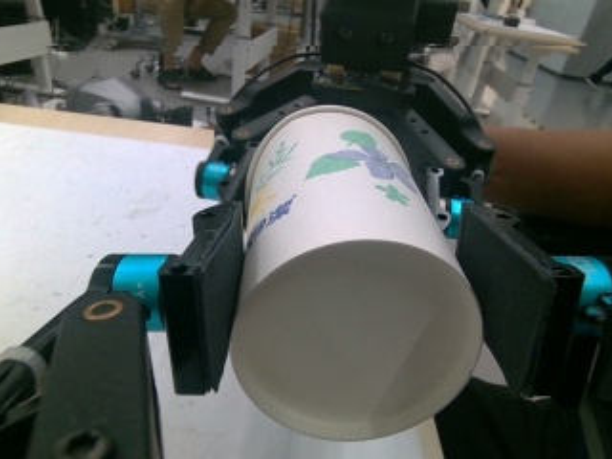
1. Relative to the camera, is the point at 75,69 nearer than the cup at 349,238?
no
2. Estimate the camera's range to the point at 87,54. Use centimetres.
roughly 332.3 centimetres
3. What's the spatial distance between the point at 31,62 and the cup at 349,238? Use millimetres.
roughly 2961 millimetres
